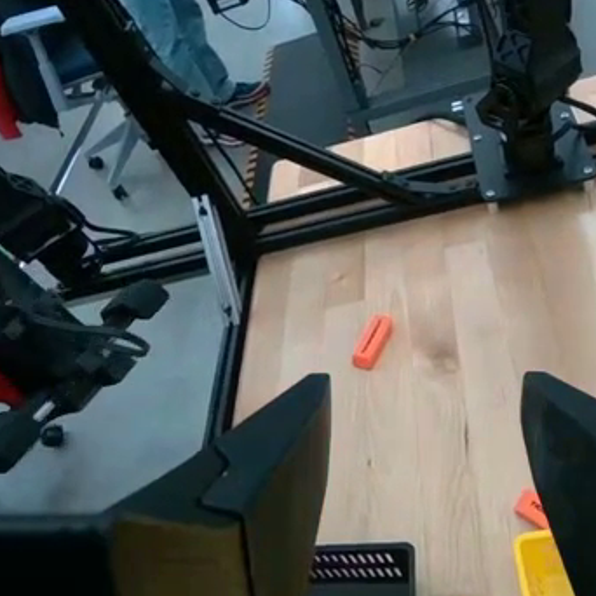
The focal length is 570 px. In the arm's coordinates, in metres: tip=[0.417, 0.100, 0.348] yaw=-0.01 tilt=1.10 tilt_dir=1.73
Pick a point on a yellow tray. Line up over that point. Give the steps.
Yellow tray: pixel (546, 586)
Going straight down, the gripper lands: below the picture
Gap right in the picture: about -0.003 m
Gap up in the picture: about 0.053 m
Picture right, in the arm's axes = (cos(yaw), sin(yaw)) = (cos(-0.01), sin(-0.01)) = (1.000, -0.010)
Picture up, in the arm's axes = (-sin(yaw), cos(yaw)) = (0.010, 1.000)
Move = gap right * picture right + gap up * picture up = -0.003 * (1.000, -0.010) + 0.053 * (0.010, 1.000) = (-0.002, 0.053) m
Goal = tip + move = (0.417, 0.100) + (-0.002, 0.053) = (0.415, 0.153) m
Distance to move = sqrt((-0.002)^2 + 0.053^2) = 0.053 m
Already lined up (within 0.02 m)? 0.053 >= 0.02, so no
